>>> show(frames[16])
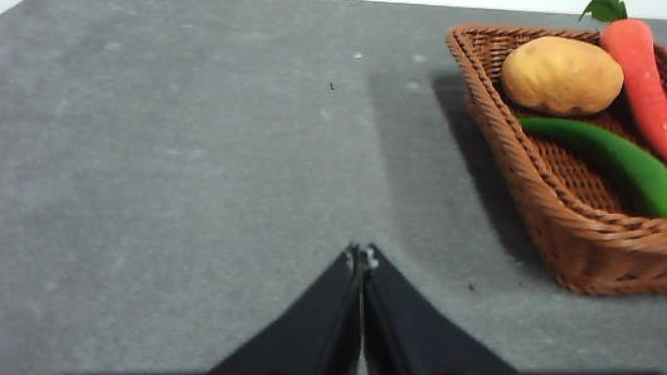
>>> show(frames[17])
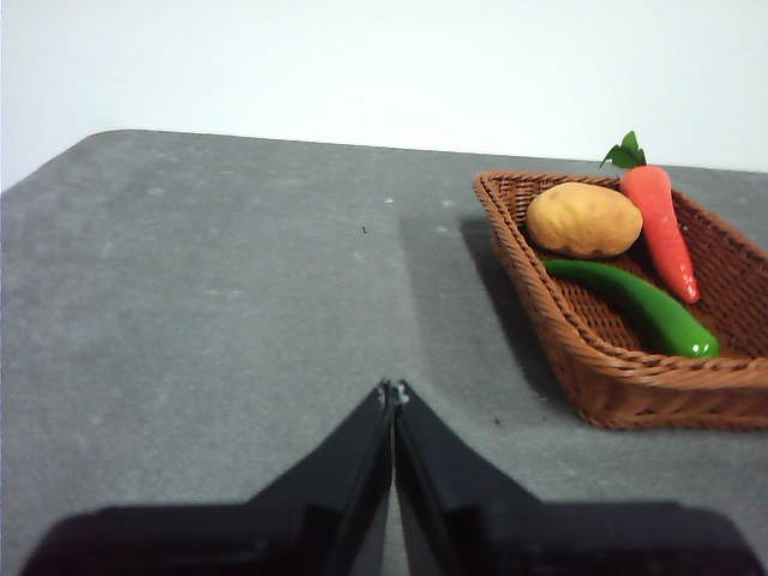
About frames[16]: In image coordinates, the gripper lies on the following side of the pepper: left.
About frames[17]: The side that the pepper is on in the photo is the right.
